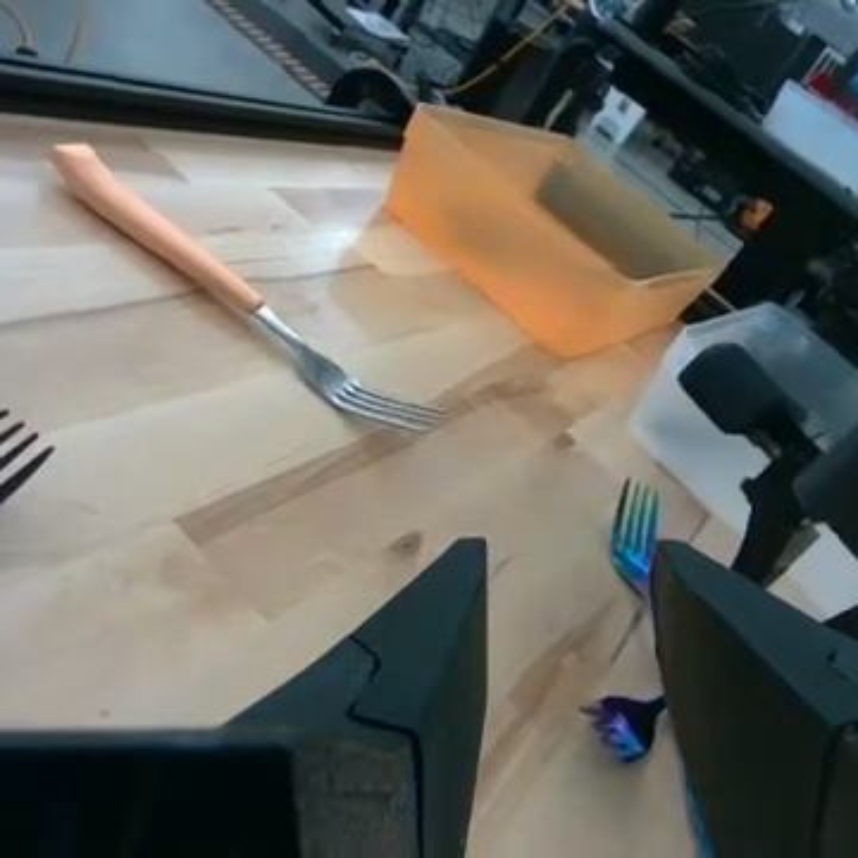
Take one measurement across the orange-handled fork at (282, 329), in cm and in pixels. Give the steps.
True size ≈ 19.4 cm
Opposite edges: (51, 156), (417, 431)
Size in pixels = sqrt((417 - 51)^2 + (431 - 156)^2) = 458 px
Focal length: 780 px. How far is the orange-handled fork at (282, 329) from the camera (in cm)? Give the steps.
Distance from the camera = focal length * true size / size in pixels = 780 * 19.4 / 458 = 33.0 cm
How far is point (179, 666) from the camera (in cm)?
20.0
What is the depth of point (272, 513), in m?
0.256
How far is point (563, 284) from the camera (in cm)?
46.0
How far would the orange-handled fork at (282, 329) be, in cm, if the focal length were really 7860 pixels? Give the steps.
Distance from the camera = focal length * true size / size in pixels = 7860 * 19.4 / 458 = 332.9 cm
